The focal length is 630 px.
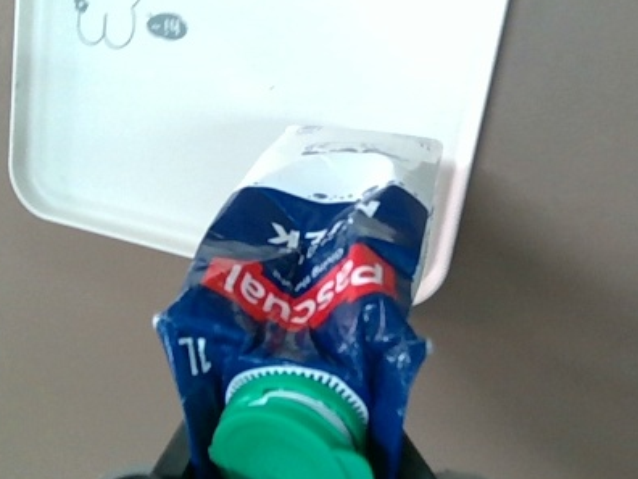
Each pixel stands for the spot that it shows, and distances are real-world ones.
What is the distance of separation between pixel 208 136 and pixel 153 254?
93 mm

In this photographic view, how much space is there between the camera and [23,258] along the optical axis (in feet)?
1.52

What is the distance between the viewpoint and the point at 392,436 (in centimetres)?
12.4

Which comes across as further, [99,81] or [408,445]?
[99,81]

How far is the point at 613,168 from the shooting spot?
333 mm

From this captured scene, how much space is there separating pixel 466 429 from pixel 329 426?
0.30m

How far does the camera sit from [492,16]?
329mm

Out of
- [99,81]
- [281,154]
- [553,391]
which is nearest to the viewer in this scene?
[281,154]

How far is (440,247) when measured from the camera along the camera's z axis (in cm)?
36.1

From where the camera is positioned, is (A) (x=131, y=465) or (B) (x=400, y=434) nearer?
(B) (x=400, y=434)

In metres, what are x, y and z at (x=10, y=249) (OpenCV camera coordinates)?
(-0.227, 0.007, 0.465)

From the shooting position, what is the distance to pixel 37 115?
430 mm

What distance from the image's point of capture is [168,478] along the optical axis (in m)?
0.12

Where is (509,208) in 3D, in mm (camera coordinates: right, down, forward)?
(110, -18, 354)

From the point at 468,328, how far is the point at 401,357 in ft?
0.88

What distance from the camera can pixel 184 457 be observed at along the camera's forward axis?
0.438ft

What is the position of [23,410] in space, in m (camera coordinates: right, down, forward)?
(-0.230, 0.133, 0.496)

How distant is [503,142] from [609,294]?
10.5 centimetres

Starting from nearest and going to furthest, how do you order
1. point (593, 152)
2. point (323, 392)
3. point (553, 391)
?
point (323, 392) → point (593, 152) → point (553, 391)

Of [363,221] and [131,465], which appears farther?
[131,465]

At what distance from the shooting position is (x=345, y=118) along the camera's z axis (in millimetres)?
367

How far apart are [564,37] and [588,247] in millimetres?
116

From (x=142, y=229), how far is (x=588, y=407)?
304mm
